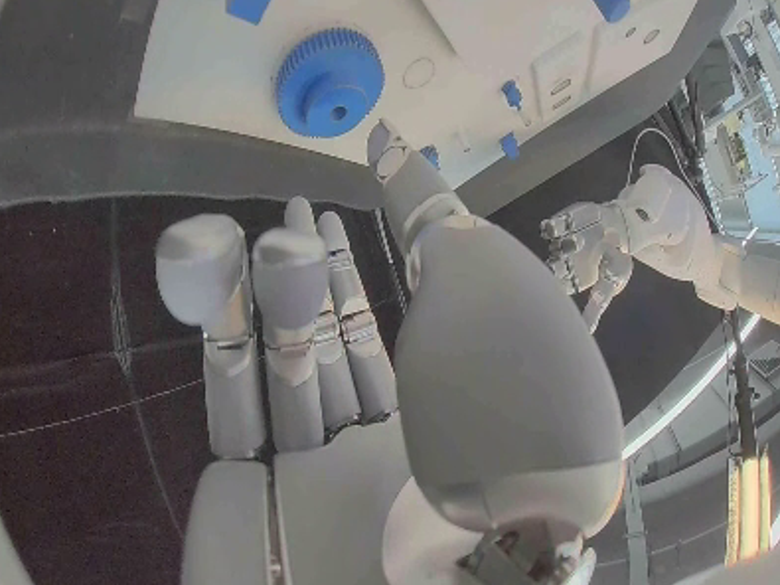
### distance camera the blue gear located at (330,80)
0.115 metres

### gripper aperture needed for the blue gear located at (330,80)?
0.057 metres

